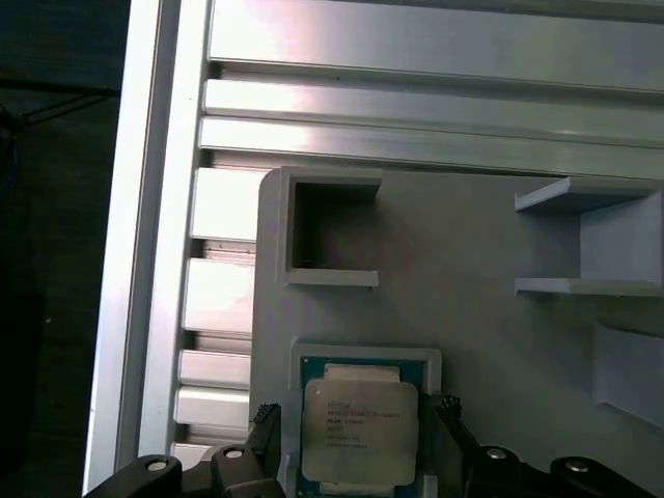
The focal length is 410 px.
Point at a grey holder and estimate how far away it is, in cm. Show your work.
Location: (616, 213)
Edge pixels: (589, 178), (589, 294)
Span in the image = 294 − 178 = 116 px
Physical span ≈ 3.8 cm
Depth = focal length × physical span ÷ span in the image = 410 × 3.8 ÷ 116 = 13.4 cm
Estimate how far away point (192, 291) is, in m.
0.18
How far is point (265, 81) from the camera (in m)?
0.18
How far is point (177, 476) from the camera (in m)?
0.10
